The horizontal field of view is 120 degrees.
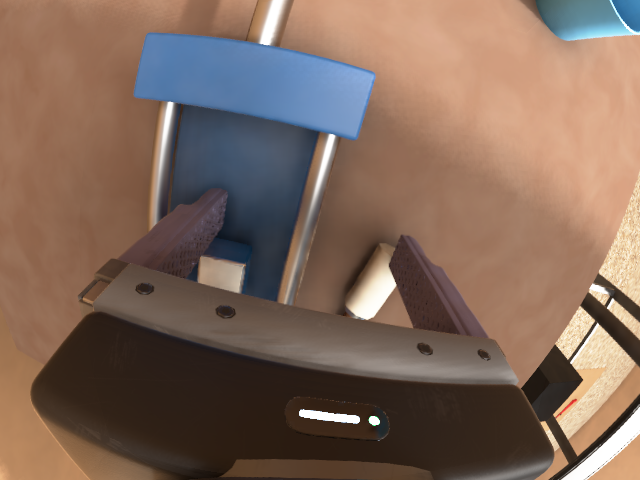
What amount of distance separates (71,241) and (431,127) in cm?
30.2

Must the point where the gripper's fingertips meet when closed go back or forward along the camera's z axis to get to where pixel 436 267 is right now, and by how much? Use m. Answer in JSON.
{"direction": "back", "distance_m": 0.034}

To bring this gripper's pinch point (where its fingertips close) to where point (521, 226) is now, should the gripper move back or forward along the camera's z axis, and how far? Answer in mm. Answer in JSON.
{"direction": "forward", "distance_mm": 29}

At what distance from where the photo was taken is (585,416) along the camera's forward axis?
205.3cm

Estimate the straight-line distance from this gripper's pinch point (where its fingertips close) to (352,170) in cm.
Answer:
4.8

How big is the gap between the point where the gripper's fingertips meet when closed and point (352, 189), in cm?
4.0

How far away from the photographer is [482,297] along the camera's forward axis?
0.792ft

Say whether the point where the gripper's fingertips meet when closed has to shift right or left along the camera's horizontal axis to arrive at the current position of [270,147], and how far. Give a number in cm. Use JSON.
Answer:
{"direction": "left", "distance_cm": 2.3}

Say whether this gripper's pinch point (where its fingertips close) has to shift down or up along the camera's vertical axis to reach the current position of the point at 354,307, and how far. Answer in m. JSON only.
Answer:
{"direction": "down", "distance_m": 0.054}

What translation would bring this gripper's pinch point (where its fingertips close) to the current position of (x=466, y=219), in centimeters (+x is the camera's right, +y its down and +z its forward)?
(11.4, -0.9, 2.5)

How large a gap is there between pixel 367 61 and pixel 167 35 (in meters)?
0.119

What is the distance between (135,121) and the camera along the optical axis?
0.568 feet

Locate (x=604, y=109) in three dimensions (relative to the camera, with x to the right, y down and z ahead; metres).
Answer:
(0.254, -0.116, 0.171)

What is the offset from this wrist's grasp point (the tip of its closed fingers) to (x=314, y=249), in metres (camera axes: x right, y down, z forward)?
(0.001, 0.013, 0.031)

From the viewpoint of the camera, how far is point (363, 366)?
62mm

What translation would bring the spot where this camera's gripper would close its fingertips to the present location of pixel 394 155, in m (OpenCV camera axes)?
(0.054, -0.049, 0.005)

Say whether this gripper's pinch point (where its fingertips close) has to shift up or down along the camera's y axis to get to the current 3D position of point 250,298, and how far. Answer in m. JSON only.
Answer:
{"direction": "down", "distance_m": 0.021}

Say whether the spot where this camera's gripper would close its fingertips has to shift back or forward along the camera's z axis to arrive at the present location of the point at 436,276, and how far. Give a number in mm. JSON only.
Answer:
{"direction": "back", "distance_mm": 45}

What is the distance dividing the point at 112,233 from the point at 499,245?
313 mm

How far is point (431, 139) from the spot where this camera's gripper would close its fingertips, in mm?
99
